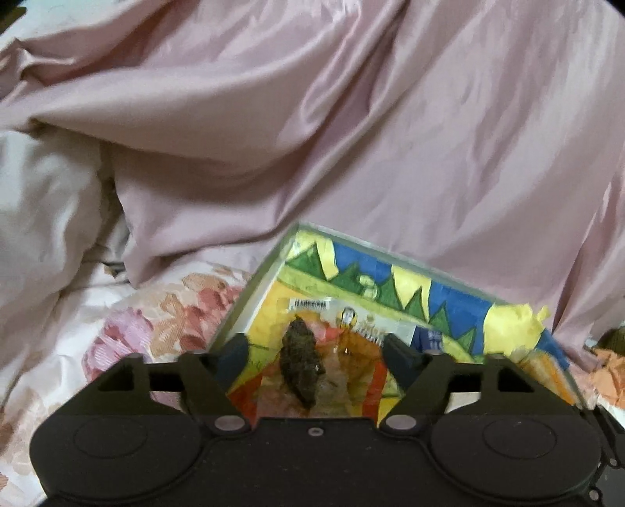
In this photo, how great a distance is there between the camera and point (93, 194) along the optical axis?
19.0 cm

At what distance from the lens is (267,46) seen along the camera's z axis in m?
0.225

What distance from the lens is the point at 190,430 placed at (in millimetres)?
53

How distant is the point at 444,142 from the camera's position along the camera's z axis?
36.6cm

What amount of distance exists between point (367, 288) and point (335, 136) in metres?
0.168

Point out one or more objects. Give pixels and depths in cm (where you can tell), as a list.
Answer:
- dark brown snack (302, 367): 16.3 cm
- white duvet (43, 195)
- shallow box (375, 252): 33.0 cm
- floral bedsheet (156, 320): 19.0 cm

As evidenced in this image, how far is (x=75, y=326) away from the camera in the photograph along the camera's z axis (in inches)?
7.65

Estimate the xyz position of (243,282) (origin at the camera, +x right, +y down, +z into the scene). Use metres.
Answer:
(-0.067, 0.013, 0.263)

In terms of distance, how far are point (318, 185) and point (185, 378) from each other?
0.349 meters

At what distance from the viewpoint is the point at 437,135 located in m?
0.366

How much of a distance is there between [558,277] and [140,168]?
2.328 ft

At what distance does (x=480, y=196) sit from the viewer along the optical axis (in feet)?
1.211

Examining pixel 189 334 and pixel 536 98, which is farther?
pixel 536 98

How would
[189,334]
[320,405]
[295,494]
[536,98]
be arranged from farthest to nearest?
1. [536,98]
2. [189,334]
3. [320,405]
4. [295,494]

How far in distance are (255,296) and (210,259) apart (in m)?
0.084

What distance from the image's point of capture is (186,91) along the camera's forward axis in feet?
0.524

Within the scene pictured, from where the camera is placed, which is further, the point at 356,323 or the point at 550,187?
the point at 550,187

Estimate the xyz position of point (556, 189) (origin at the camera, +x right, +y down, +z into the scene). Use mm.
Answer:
(380, -125, 329)
